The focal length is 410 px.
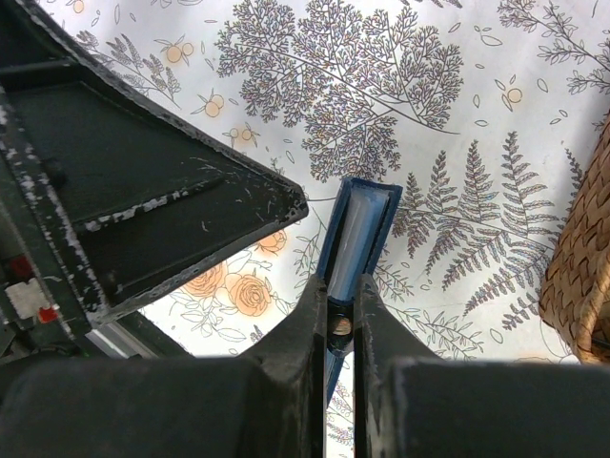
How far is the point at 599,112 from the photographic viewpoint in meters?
0.19

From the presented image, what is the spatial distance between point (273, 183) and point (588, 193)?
0.14 metres

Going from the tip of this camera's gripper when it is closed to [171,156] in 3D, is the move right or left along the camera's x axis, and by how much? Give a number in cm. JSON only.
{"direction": "left", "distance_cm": 5.4}

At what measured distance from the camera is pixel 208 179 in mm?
134

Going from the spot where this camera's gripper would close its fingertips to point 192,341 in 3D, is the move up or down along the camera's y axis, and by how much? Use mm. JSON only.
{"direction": "down", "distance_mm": 56}

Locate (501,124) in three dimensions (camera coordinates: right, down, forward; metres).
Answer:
(0.105, -0.056, 0.210)

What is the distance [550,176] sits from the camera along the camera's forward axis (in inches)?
7.98

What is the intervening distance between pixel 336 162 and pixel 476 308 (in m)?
0.12

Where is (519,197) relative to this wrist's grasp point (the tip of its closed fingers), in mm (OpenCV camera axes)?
(100, -37, 60)

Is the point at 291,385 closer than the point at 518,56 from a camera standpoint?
Yes

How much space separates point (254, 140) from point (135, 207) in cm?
15.3

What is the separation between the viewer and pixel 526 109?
20.5 centimetres

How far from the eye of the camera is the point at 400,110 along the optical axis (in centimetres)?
22.9

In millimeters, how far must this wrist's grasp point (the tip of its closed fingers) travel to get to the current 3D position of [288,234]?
112

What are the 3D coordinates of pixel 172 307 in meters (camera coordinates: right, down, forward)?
(-0.090, 0.054, 0.290)

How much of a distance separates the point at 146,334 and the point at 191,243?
0.649 feet

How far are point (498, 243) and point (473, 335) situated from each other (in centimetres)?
5.3

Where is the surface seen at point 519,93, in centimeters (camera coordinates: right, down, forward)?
(11.3, -7.1, 20.6)

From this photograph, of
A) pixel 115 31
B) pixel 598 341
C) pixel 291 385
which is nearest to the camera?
pixel 291 385

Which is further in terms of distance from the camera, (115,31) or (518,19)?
(115,31)

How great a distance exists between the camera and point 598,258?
0.14 m

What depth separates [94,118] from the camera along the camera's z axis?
117 millimetres

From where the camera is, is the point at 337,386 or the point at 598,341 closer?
the point at 598,341

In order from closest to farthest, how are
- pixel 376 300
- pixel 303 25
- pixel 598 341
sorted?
pixel 376 300 < pixel 598 341 < pixel 303 25

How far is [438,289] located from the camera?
0.23 meters

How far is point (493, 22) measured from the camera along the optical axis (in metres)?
0.21

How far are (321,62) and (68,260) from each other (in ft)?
0.62
